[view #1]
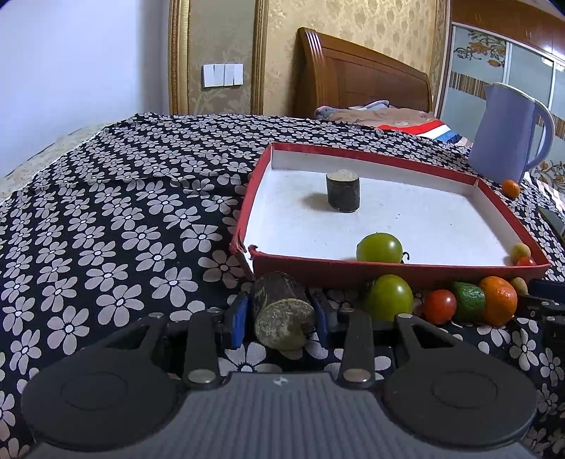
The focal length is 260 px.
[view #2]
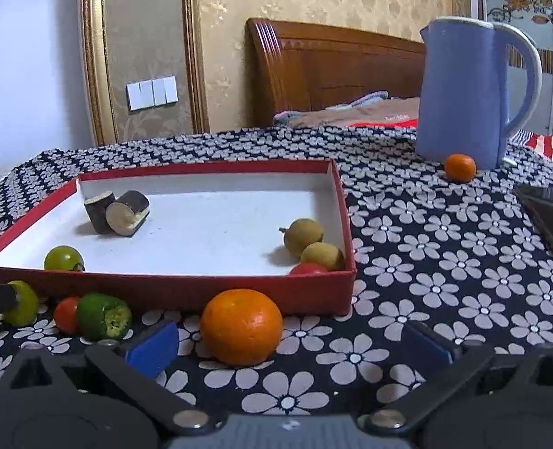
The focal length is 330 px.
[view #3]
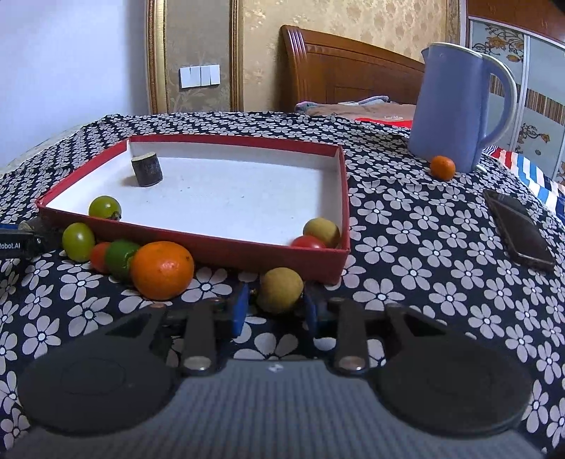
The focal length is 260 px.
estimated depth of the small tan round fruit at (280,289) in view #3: 138 mm
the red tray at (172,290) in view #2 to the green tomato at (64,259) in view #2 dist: 107 mm
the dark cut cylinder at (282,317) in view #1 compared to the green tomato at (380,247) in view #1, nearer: the dark cut cylinder
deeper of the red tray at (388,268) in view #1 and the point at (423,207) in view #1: the point at (423,207) in view #1
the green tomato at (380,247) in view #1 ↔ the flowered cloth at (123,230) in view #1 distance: 226 mm
